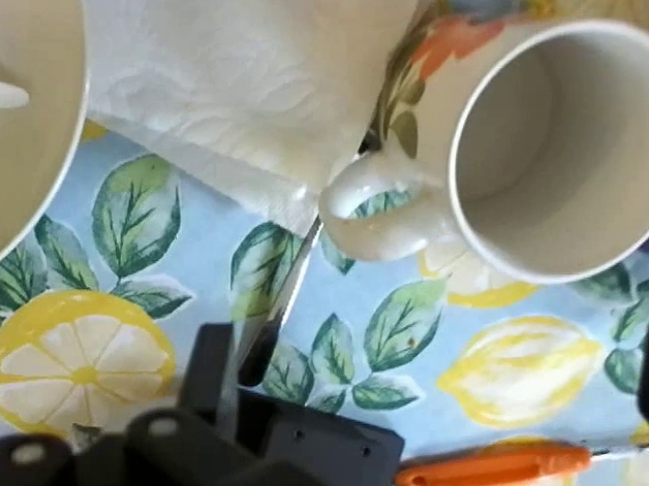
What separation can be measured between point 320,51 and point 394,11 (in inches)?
1.26

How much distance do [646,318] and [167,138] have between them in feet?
0.833

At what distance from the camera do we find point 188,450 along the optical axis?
0.107m

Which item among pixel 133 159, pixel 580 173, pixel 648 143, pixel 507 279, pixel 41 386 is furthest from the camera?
pixel 507 279

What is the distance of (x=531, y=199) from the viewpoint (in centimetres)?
30.1

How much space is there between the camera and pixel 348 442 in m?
0.324

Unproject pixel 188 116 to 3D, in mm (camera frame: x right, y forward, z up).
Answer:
(-54, 302, 51)

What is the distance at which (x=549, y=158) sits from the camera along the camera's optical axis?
0.308 meters

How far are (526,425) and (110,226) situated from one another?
9.18 inches

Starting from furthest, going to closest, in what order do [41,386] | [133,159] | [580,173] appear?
[41,386]
[133,159]
[580,173]

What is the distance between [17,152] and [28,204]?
0.021m

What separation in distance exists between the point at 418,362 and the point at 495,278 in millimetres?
55

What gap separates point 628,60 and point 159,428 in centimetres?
19.9

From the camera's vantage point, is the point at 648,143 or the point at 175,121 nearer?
the point at 648,143

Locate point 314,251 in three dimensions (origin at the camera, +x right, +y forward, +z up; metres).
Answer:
(-0.005, 0.335, -0.004)

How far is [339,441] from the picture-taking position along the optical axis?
323mm

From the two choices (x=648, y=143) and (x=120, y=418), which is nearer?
(x=648, y=143)

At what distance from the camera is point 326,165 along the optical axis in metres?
0.319

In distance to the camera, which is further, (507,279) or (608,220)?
(507,279)

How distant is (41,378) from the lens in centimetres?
33.1

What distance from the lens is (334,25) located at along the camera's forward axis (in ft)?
0.971

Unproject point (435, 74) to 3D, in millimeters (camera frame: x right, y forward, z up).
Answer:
(37, 257, 57)

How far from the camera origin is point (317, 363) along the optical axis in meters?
0.357
